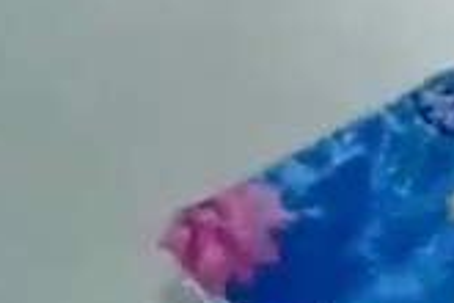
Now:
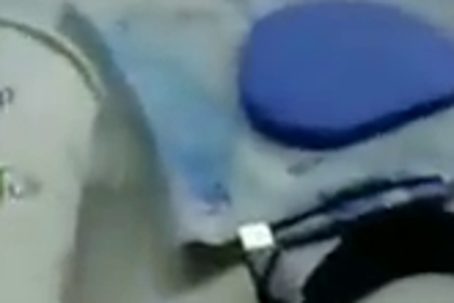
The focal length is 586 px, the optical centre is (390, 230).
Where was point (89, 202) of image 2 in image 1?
out of view
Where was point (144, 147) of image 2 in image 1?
out of view
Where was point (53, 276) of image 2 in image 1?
out of view
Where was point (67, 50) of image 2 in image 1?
out of view
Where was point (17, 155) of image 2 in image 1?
out of view
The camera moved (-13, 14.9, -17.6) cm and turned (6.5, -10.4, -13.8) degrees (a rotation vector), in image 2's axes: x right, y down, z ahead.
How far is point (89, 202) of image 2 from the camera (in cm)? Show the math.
Same point in image 1: out of view, so can't triangulate
Depth by eye: about 16.6 cm
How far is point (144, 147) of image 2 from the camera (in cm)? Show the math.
Same point in image 1: out of view, so can't triangulate
Depth by eye: about 18.4 cm
